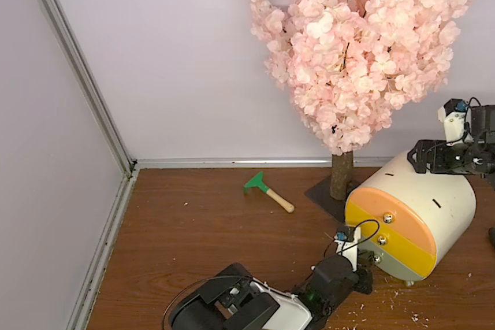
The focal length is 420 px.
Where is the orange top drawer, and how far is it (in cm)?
(395, 212), 83.9 cm
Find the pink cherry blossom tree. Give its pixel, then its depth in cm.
(365, 13), 66.8 cm
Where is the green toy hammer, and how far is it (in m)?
(259, 180), 1.153 m
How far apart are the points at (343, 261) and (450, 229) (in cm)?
23.7
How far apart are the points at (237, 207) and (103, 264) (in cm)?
36.1
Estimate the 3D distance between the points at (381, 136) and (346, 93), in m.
0.21
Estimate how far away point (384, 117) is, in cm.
88.0
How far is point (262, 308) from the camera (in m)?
0.55
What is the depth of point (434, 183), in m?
0.87
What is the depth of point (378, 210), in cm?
85.5
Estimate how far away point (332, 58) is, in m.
0.66
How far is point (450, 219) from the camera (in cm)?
83.7
